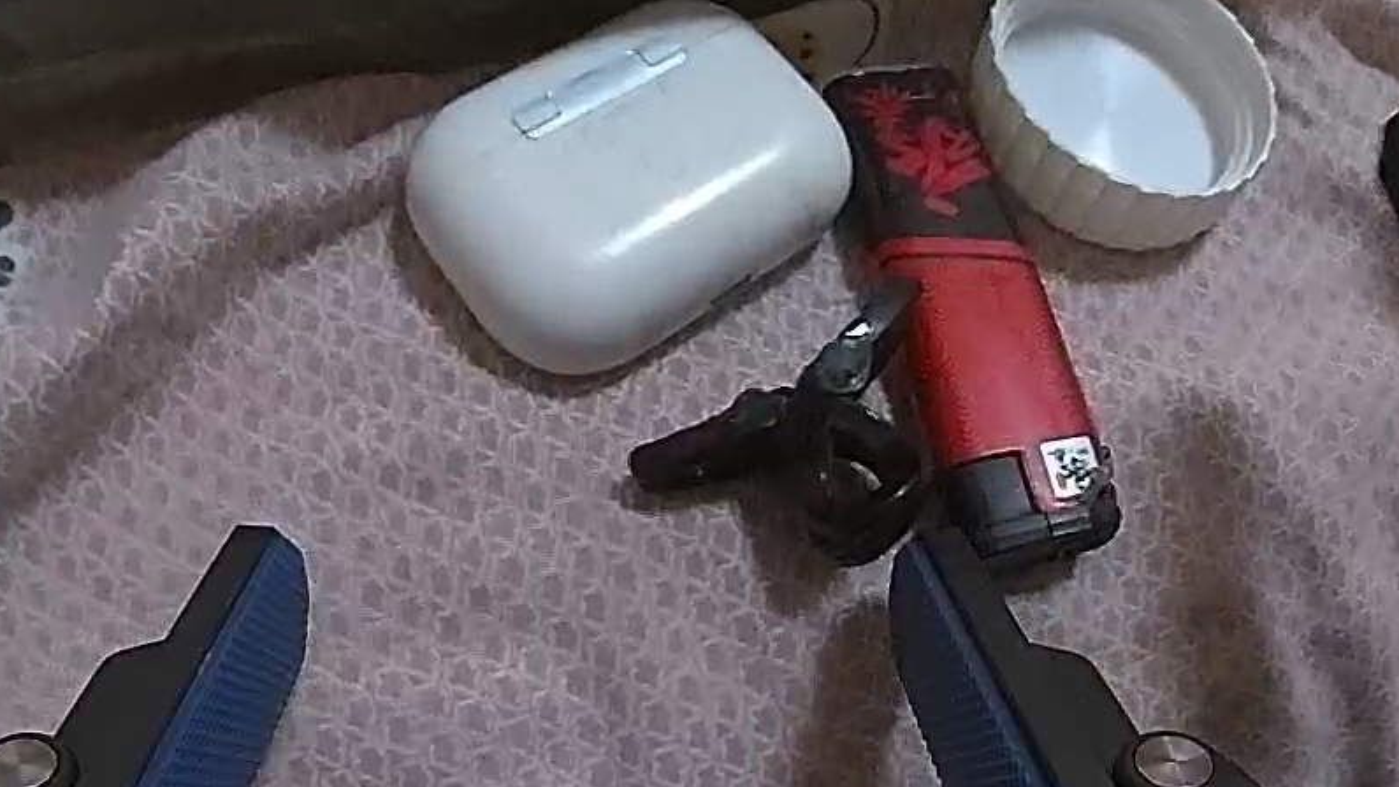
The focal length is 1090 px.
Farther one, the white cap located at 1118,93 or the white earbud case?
the white cap
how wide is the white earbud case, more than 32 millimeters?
yes
